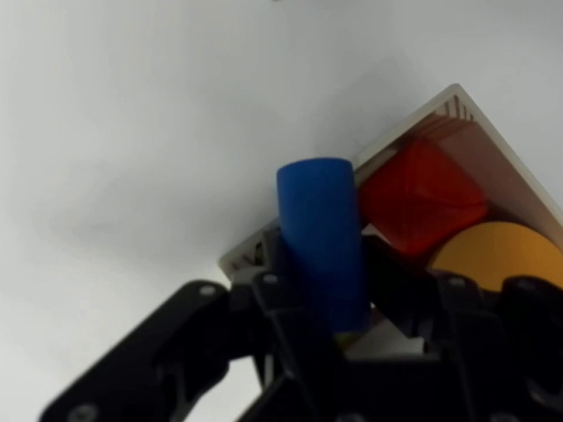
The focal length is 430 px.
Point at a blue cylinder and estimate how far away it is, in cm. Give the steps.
Pixel: (319, 217)
Opposite edges: (287, 250), (361, 242)
Apparent size = √((361 − 287)² + (250 − 242)²) = 74 px
True size ≈ 2.7 cm
Distance from the camera = focal length × true size ÷ apparent size = 430 × 2.7 ÷ 74 = 15.7 cm
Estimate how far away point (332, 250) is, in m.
0.150
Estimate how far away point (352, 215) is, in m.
0.155
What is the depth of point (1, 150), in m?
0.241
